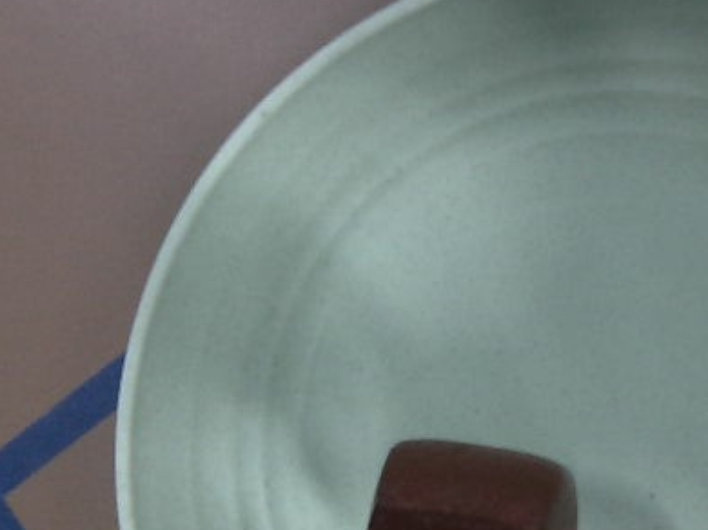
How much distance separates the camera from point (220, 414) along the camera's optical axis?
186mm

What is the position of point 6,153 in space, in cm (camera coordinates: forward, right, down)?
(21.3, -8.3, -2.7)

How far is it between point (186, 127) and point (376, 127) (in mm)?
50

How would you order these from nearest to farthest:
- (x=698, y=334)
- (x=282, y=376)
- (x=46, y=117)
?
(x=698, y=334)
(x=282, y=376)
(x=46, y=117)

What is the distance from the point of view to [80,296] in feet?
0.682

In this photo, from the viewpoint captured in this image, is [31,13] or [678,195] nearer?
[678,195]

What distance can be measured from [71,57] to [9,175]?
32 millimetres

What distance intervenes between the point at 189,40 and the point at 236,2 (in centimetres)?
1.4

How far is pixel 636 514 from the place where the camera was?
6.69 inches

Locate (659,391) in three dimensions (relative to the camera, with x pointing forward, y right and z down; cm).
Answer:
(16.8, 6.3, 2.6)

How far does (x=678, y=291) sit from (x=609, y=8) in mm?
58

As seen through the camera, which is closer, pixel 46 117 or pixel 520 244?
pixel 520 244

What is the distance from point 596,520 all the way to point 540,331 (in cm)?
4.2

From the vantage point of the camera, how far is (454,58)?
0.168m

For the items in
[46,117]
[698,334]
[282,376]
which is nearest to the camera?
[698,334]

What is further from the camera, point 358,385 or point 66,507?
point 66,507

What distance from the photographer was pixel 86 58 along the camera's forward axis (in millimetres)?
206

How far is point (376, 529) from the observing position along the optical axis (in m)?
0.142

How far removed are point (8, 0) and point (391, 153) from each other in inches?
4.09

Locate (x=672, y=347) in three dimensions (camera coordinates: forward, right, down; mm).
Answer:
(168, 66, 17)

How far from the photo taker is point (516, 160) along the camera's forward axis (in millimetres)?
176

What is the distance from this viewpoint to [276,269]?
0.599 ft

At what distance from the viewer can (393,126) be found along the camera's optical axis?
0.175 metres
